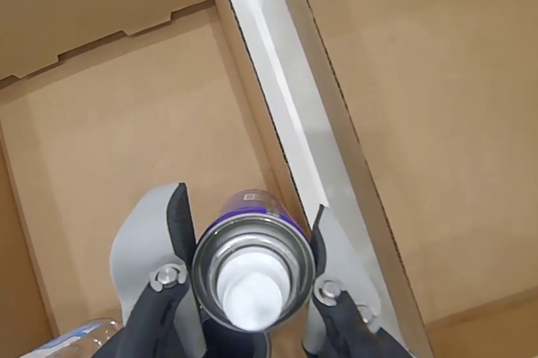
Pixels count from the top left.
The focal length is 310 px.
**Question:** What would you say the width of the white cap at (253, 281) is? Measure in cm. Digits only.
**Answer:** 2.4

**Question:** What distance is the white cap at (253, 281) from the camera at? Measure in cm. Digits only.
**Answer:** 9.8

